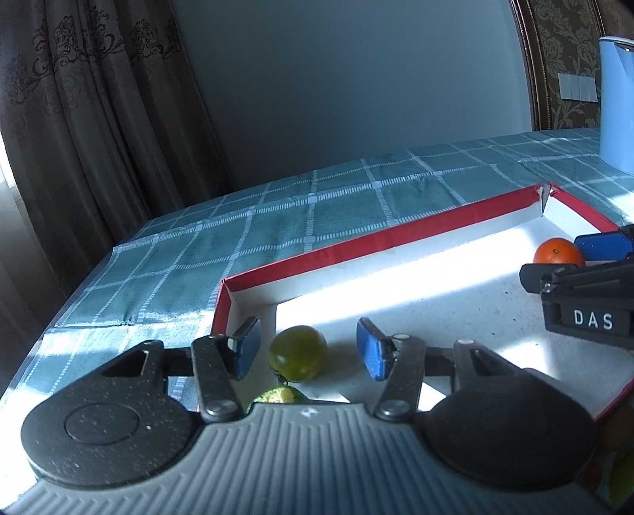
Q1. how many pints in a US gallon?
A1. There are 8 US pints in a US gallon.

Q2. How far is point (474, 245) from me, looking through this camera, in inches? Round it.
A2. About 9 in.

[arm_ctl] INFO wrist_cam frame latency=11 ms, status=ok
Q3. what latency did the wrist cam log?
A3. 11 ms

Q4. Which of point (370, 36) and point (251, 379) is the camera farther from?
A4. Point (370, 36).

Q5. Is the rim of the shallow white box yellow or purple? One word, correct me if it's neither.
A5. Red

Q6. How far back from the lens is point (443, 319), in inches? Round it.
A6. About 7 in.

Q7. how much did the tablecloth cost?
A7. Can't tell the price of the tablecloth from a photo.

Q8. Tell me the distance from the camera to the green fruit seen at (298, 353). Give it in inches. Round it.
A8. About 6 in.

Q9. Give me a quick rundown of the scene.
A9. A dark gripper with blue-tipped fingers is over a table with a checked blue-green cloth, facing a shallow white box with a red rim. Inside the box are a round orange item and some green produce, and part of another device marked DAS comes in from the right. Behind the table are a dark patterned curtain on the left, a plain wall, and some patterned wallpaper with a switch panel on the right.

